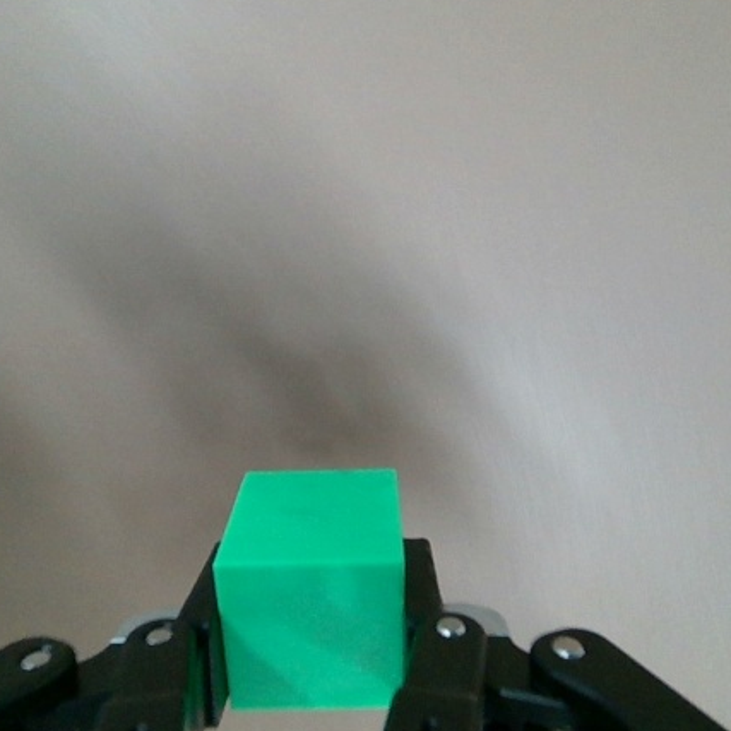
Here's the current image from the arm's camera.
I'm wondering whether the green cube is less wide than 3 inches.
yes

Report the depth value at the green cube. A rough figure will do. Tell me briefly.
Looks like 5 inches.

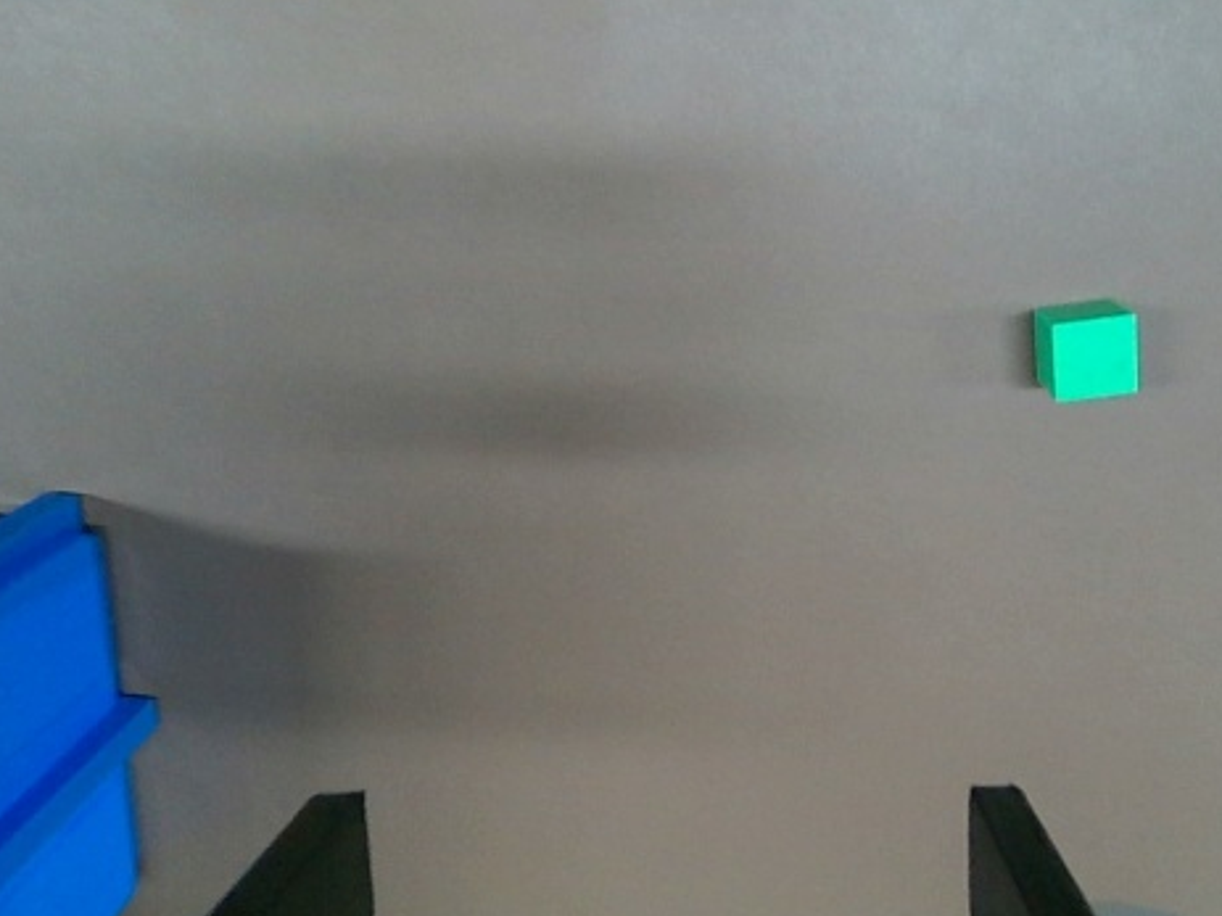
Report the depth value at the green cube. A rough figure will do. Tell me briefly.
Looks like 17 inches.

